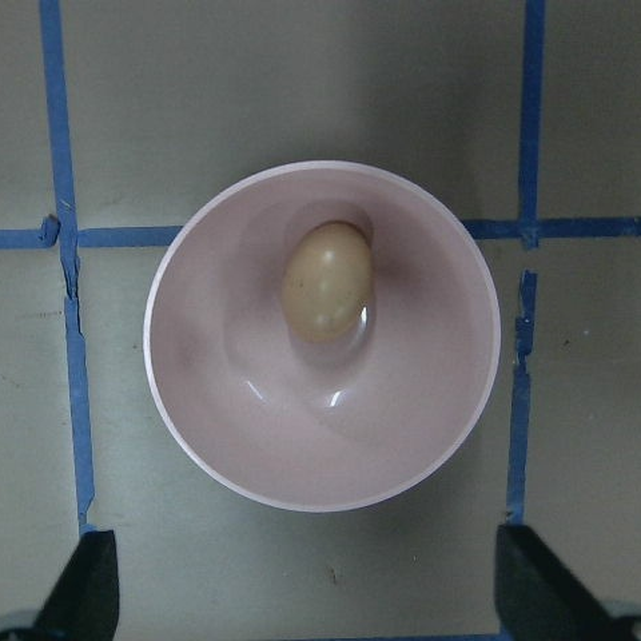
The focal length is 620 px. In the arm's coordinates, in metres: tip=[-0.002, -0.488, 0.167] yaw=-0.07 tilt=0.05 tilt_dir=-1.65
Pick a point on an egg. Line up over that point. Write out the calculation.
Egg: pixel (325, 294)
Where the gripper would land: (277, 385)
Offset right in the picture ~ 0.022 m
Offset up in the picture ~ 0.050 m
Picture right, in the arm's axes = (cos(yaw), sin(yaw)) = (cos(-0.07), sin(-0.07)) = (0.998, -0.070)
Picture up, in the arm's axes = (-sin(yaw), cos(yaw)) = (0.070, 0.998)
Move = offset right * picture right + offset up * picture up = 0.022 * (0.998, -0.070) + 0.050 * (0.070, 0.998) = (0.025, 0.048) m
Goal = tip + move = (-0.002, -0.488) + (0.025, 0.048) = (0.023, -0.440) m
Distance to move = sqrt(0.025**2 + 0.048**2) = 0.054 m
Lined up before the move (within 0.02 m)? 0.054 >= 0.02, so no
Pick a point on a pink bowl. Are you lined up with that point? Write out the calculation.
Pink bowl: pixel (301, 426)
Where the gripper would land: (277, 385)
Offset right in the picture ~ 0.011 m
Offset up in the picture ~ -0.020 m
Picture right, in the arm's axes = (cos(yaw), sin(yaw)) = (cos(-0.07), sin(-0.07)) = (0.998, -0.070)
Picture up, in the arm's axes = (-sin(yaw), cos(yaw)) = (0.070, 0.998)
Move = offset right * picture right + offset up * picture up = 0.011 * (0.998, -0.070) + (-0.020) * (0.070, 0.998) = (0.010, -0.021) m
Goal = tip + move = (-0.002, -0.488) + (0.010, -0.021) = (0.008, -0.509) m
Distance to move = sqrt(0.010**2 + (-0.021)**2) = 0.023 m
Lined up (within 0.02 m)? 0.023 >= 0.02, so no
